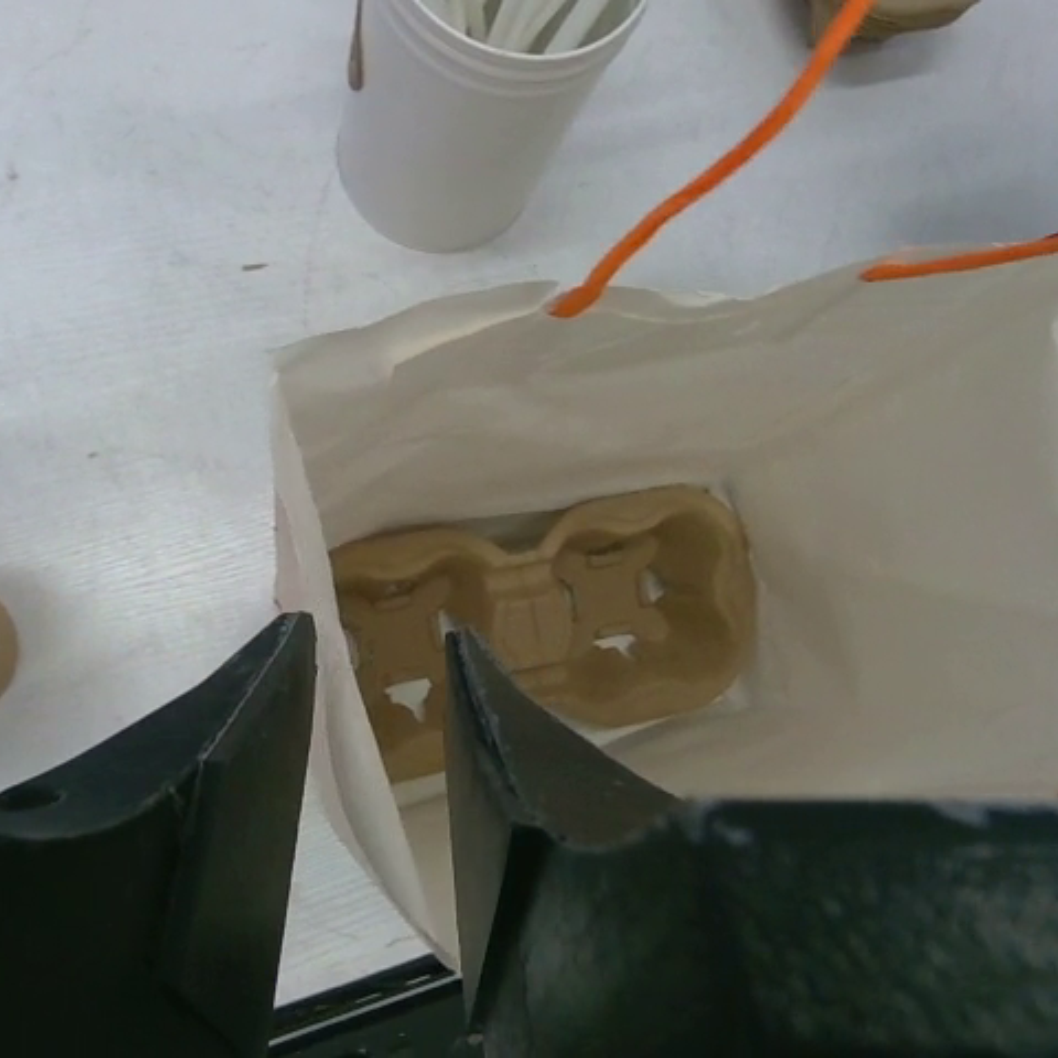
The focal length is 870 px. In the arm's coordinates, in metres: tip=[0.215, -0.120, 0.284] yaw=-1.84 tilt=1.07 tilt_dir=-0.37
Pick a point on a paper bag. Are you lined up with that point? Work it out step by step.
Paper bag: pixel (975, 651)
Going straight down, the gripper lands at: (296, 670)
Error right in the picture ≈ 0.234 m
Error up in the picture ≈ 0.006 m
Picture right, in the arm's axes = (cos(yaw), sin(yaw)) = (cos(-1.84), sin(-1.84)) = (-0.266, -0.964)
Picture up, in the arm's axes = (-sin(yaw), cos(yaw)) = (0.964, -0.266)
Move = error right · picture right + error up · picture up = 0.234 · (-0.266, -0.964) + 0.006 · (0.964, -0.266) = (-0.056, -0.227) m
Target = tip + move = (0.215, -0.120) + (-0.056, -0.227) = (0.159, -0.347) m
Distance to move = √((-0.056)² + (-0.227)²) = 0.234 m
Lined up (within 0.02 m)? 0.234 ≥ 0.02, so no
